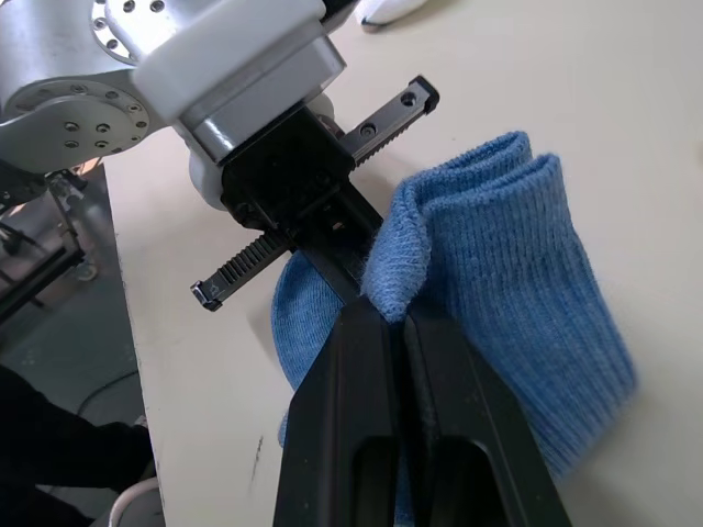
distance camera pixel (x=542, y=223)
(in cm)
about 9 cm

What's the depth of pixel (x=64, y=119) in this frame (cm)?
about 18 cm

Is it pixel (x=227, y=180) or pixel (x=108, y=153) that's closer to the camera?
pixel (x=227, y=180)

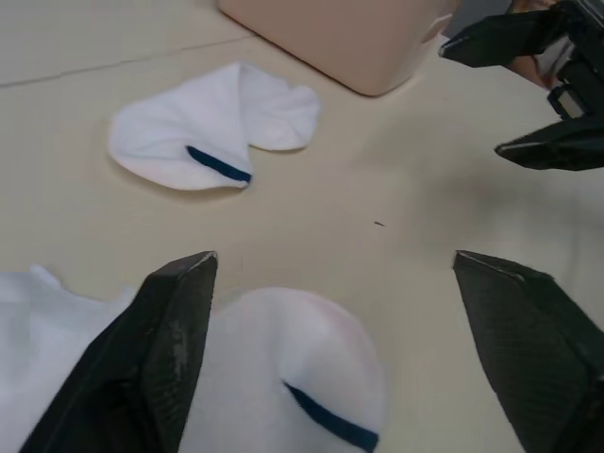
distance camera pixel (x=522, y=31)
(in cm)
about 21 cm

What's the depth of pixel (x=106, y=179) in this frame (cm)?
about 20 cm

Is it pixel (x=407, y=213) or pixel (x=134, y=333) that's closer to the camera?
pixel (x=134, y=333)

